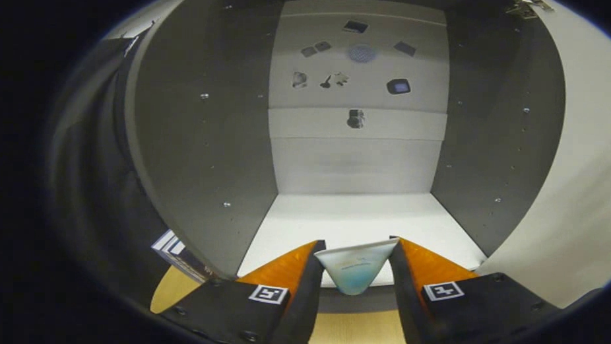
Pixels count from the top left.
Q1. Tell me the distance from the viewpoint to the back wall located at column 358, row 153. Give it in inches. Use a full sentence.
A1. Looking through the camera, the back wall located at column 358, row 153 is about 18.6 in away.

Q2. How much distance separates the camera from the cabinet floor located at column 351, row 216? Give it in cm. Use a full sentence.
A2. The cabinet floor located at column 351, row 216 lies at roughly 42.7 cm from the camera.

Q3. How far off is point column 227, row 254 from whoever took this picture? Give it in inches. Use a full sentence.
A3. The camera is separated from point column 227, row 254 by 10.8 in.

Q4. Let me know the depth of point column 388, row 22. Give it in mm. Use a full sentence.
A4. In this image, the depth of point column 388, row 22 is roughly 325 mm.

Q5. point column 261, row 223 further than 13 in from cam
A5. yes

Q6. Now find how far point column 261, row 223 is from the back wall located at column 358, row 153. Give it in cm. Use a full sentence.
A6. A straight line from the back wall located at column 358, row 153 to point column 261, row 223 would be 27.1 cm long.

